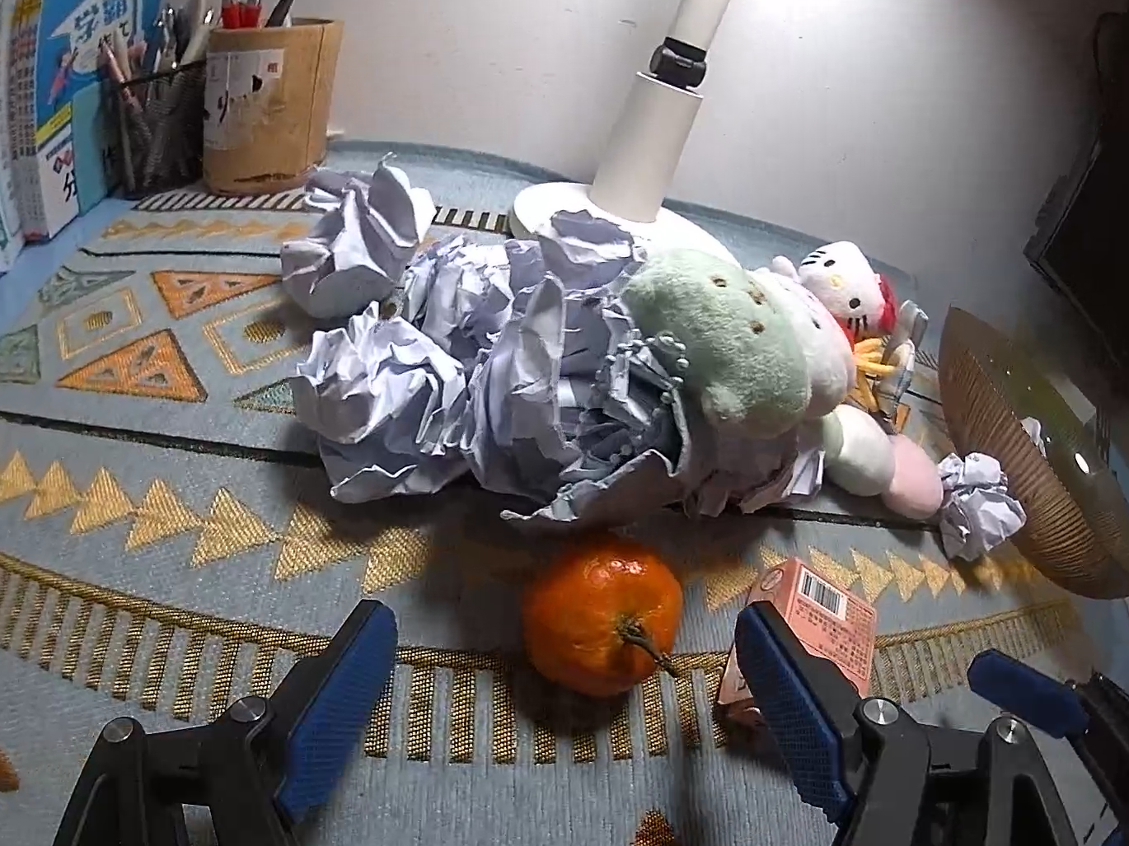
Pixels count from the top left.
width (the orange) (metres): 0.040
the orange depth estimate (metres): 0.108
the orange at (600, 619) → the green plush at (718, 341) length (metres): 0.065
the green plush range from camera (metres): 0.101
